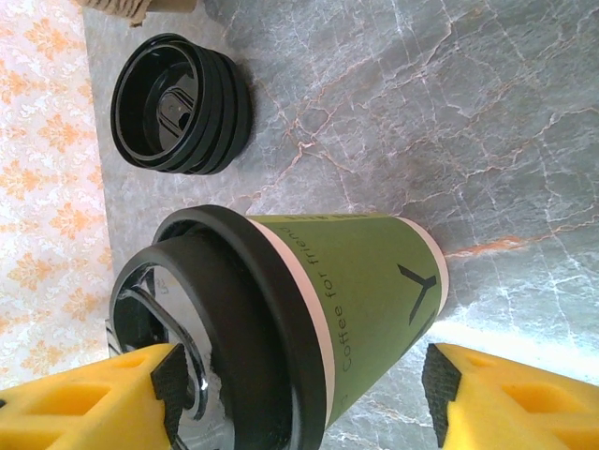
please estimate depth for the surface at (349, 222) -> Roughly 0.14 m from the viewpoint.
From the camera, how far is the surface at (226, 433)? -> Looks like 0.09 m.
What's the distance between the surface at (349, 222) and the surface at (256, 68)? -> 0.16 m or so.
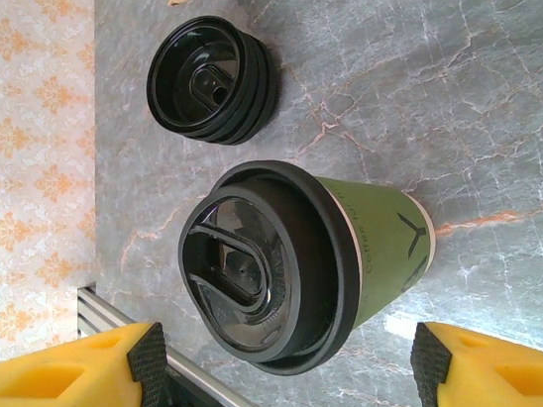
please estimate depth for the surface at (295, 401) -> Roughly 0.31 m from the viewpoint.
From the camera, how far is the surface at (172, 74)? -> Looks like 0.31 m.
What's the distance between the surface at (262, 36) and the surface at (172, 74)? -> 0.08 m or so.
